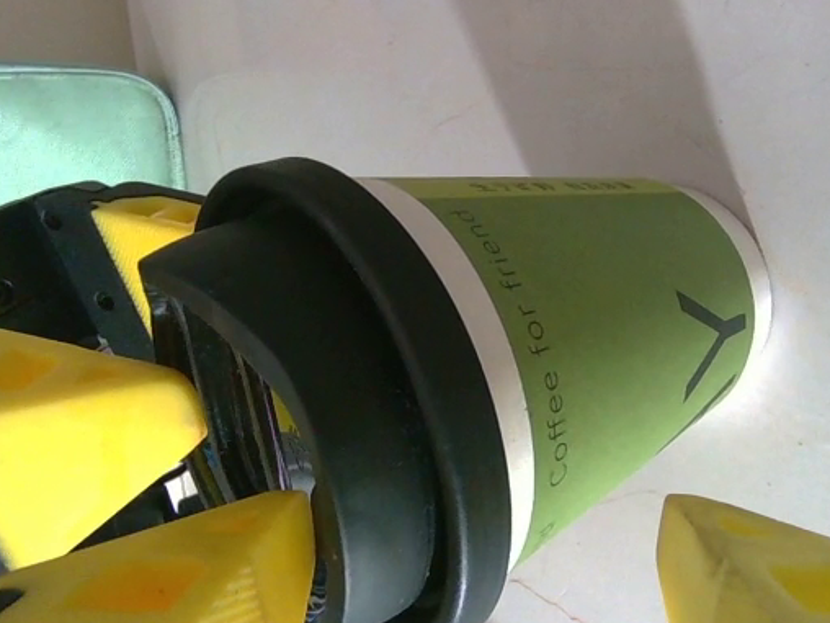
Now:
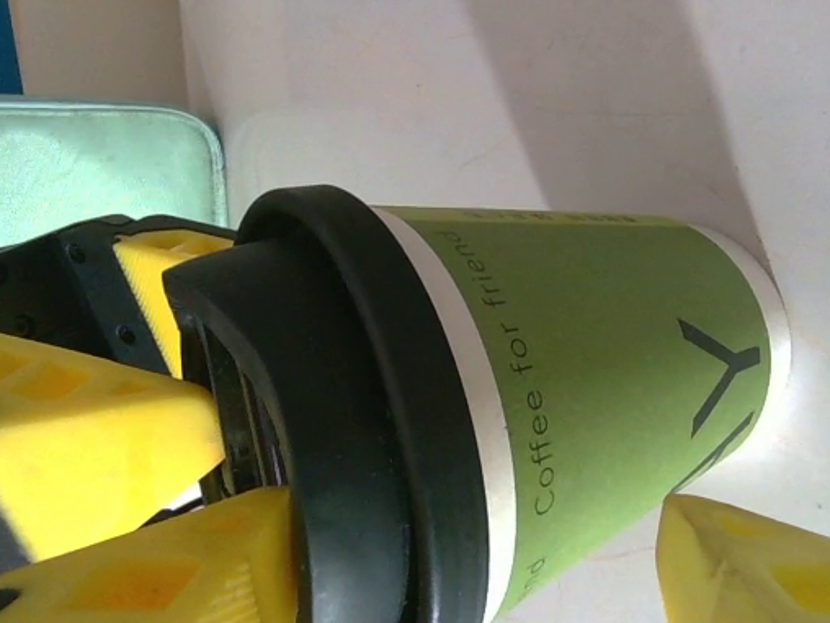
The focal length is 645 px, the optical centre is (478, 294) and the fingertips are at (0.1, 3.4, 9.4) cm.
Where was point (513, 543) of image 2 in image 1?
[530, 515]
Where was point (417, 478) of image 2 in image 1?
[447, 468]
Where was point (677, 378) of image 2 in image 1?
[674, 349]
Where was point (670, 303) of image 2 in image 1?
[669, 275]
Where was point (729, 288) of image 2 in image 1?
[720, 256]
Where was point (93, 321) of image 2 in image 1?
[71, 286]
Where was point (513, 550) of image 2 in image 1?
[530, 520]
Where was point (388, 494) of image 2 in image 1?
[415, 482]
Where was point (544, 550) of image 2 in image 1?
[554, 515]
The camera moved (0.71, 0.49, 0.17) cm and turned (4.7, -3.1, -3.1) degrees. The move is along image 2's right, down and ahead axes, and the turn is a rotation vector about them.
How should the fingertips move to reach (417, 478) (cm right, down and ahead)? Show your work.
Same point in image 1: (447, 468)
Lens distortion: small
With the camera's turn undone = (447, 468) rotated by (-4.7, 3.1, 3.1) degrees = (471, 525)
Shift in x = 471 - 417 = 54 px
Pixels from centre = 471 - 478 = -7 px
Depth = (focal length · move right - pixels from centre · move ahead) / shift = (645 · 0.71 - (-7) · 0.17) / 54 = (457.95 - (-1.19)) / 54 = 459.14 / 54 = 8.5 cm
Right of the camera = (x - centre x) · depth / focal length = (417 - 478) · 8.5 / 645 = -0.8 cm
Down from the camera = (y - centre y) · depth / focal length = (478 - 294) · 8.5 / 645 = 2.4 cm
From the fingertips = (right, down, depth) - fingertips = (-0.8, 2.4, 8.5) - (0.1, 3.4, 9.4) = (-0.9, -1.0, -0.9) cm
Would closing now pinch that exact spot? maybe
